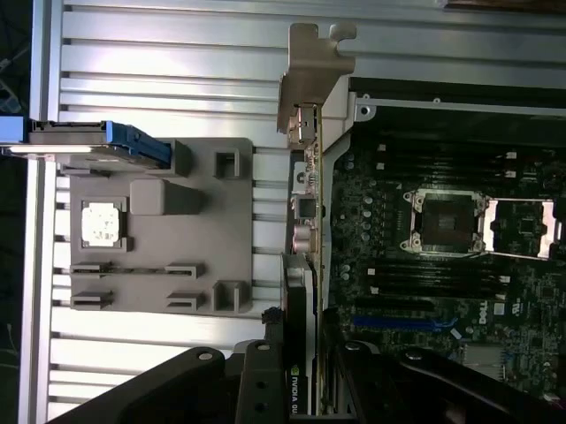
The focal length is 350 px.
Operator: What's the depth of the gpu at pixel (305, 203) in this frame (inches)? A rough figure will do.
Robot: 6 inches
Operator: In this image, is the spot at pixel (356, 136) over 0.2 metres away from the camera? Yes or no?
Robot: yes
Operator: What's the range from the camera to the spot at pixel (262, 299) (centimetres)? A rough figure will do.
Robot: 42 centimetres
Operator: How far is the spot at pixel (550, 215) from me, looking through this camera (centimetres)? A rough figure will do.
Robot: 34 centimetres
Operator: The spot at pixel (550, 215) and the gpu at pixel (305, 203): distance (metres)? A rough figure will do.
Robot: 0.32 metres
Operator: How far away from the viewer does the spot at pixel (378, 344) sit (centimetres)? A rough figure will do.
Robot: 40 centimetres
